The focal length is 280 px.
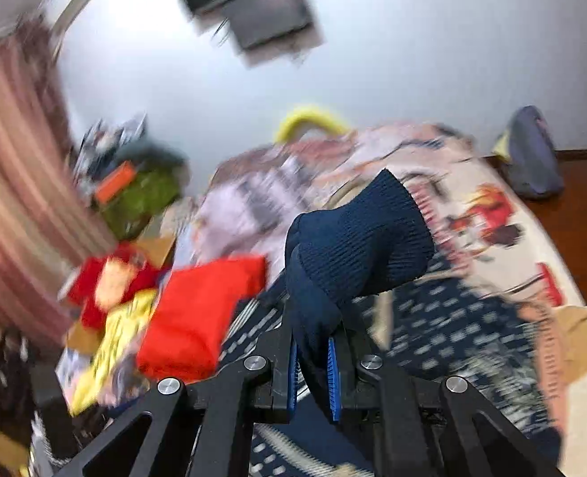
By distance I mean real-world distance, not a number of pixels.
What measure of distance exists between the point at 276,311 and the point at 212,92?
4.679 feet

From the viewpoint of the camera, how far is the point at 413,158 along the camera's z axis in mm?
563

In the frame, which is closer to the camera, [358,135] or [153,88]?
[358,135]

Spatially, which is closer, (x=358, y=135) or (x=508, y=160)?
(x=358, y=135)

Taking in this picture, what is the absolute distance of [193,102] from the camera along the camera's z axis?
4.691 ft

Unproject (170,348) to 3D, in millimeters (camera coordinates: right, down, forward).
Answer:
(-217, 190, 421)

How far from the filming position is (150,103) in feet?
4.792

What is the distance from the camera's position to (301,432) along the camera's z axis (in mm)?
248

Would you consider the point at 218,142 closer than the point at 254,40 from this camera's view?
No

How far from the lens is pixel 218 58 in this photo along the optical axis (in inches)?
48.21

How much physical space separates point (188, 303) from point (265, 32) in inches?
48.29

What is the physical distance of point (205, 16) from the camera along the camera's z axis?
41.52 inches

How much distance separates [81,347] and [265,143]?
1370 millimetres

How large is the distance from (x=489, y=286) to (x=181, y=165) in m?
1.862

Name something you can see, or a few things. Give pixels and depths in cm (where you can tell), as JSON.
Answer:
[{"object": "grey bag", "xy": [532, 164], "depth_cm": 91.1}, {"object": "ribbed cuff", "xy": [359, 240]}]

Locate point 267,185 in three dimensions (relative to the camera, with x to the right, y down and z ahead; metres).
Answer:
(-0.067, -0.134, 0.688)

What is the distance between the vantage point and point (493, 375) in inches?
8.42

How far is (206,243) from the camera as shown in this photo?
0.667m
